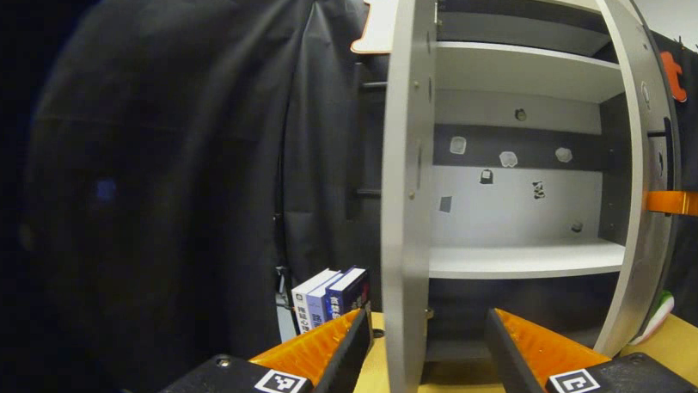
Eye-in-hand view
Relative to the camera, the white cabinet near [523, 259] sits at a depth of 17.4 in.
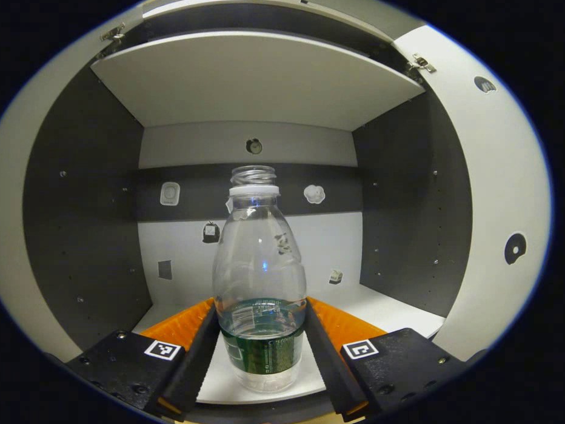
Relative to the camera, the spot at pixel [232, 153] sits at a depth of 14.1 in.
